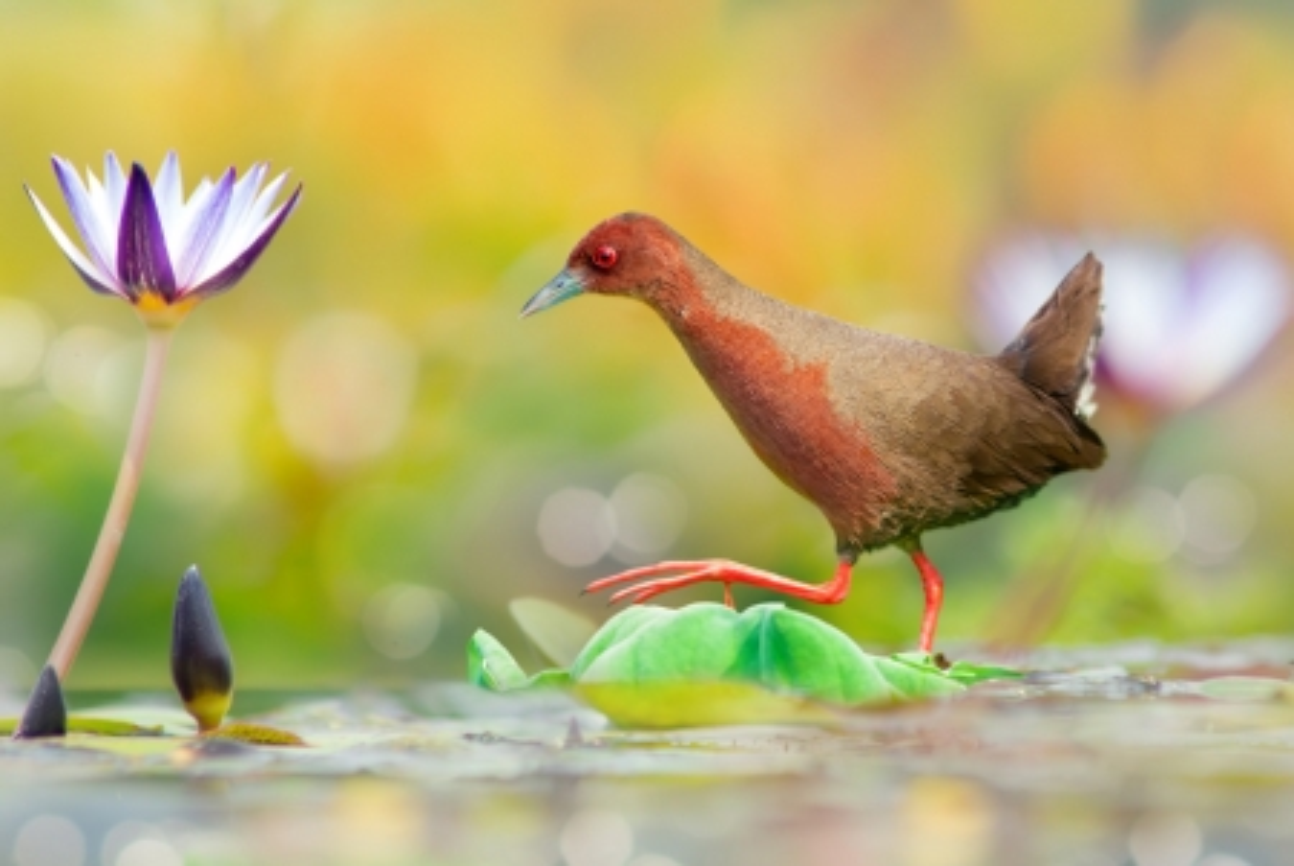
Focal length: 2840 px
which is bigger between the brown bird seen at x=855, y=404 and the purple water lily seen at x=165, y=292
The brown bird
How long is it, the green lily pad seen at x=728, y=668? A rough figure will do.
Approx. 18 cm
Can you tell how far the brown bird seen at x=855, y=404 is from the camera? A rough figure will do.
Approx. 105 cm
